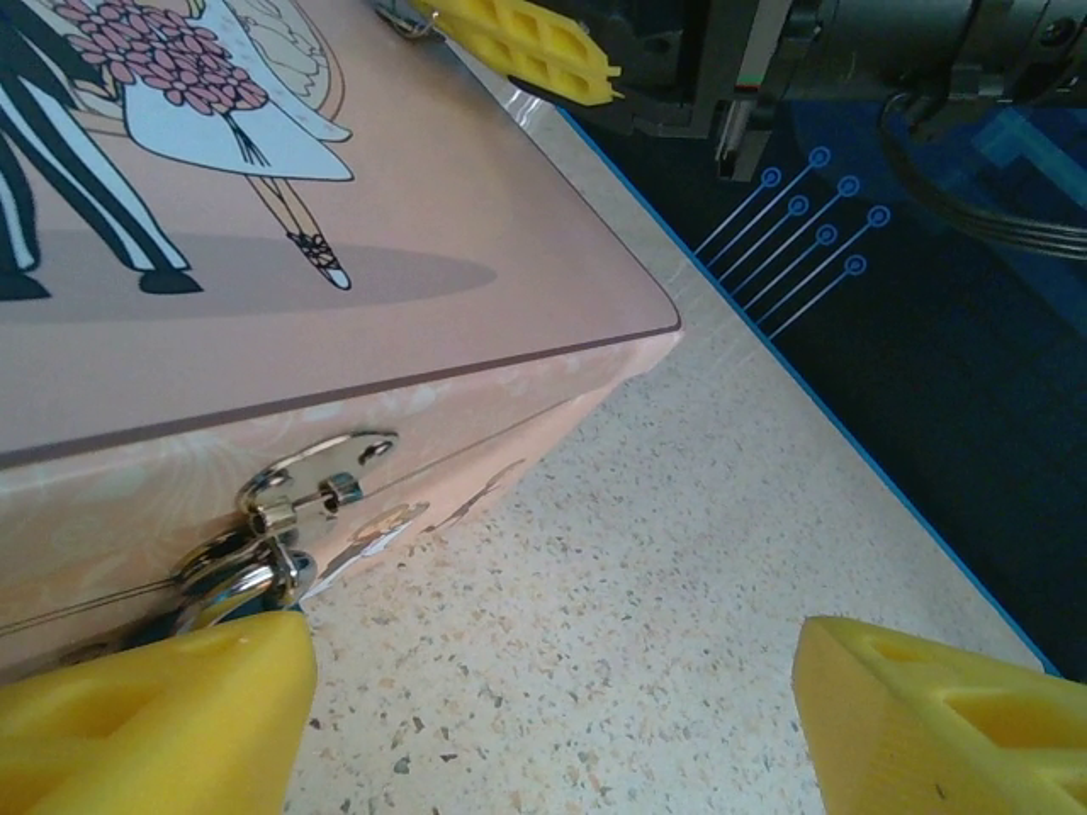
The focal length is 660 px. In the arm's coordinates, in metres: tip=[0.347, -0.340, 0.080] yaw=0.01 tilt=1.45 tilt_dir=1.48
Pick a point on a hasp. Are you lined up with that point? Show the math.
Hasp: at (320, 472)
Going straight down, the gripper lands at: (332, 813)
Error right in the image: about -0.040 m
Error up in the image: about 0.004 m
Image right, in the arm's axes = (cos(yaw), sin(yaw)) = (cos(0.01), sin(0.01)) = (1.000, 0.010)
Image up, in the arm's axes = (-sin(yaw), cos(yaw)) = (-0.010, 1.000)
Move = error right * image right + error up * image up = -0.040 * (1.000, 0.010) + 0.004 * (-0.010, 1.000) = (-0.040, 0.004) m
Goal = tip + move = (0.347, -0.340) + (-0.040, 0.004) = (0.307, -0.336) m
Distance to move = sqrt((-0.040)^2 + 0.004^2) = 0.040 m
Lined up (within 0.02 m)? 0.040 >= 0.02, so no
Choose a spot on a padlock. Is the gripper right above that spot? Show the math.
Padlock: at (238, 574)
Going straight down, the gripper lands at: (332, 813)
Error right in the image: about -0.041 m
Error up in the image: about -0.001 m
Image right, in the arm's axes = (cos(yaw), sin(yaw)) = (cos(0.01), sin(0.01)) = (1.000, 0.010)
Image up, in the arm's axes = (-sin(yaw), cos(yaw)) = (-0.010, 1.000)
Move = error right * image right + error up * image up = -0.041 * (1.000, 0.010) + (-0.001) * (-0.010, 1.000) = (-0.041, -0.001) m
Goal = tip + move = (0.347, -0.340) + (-0.041, -0.001) = (0.306, -0.341) m
Distance to move = sqrt((-0.041)^2 + (-0.001)^2) = 0.041 m
Lined up (within 0.02 m)? 0.041 >= 0.02, so no
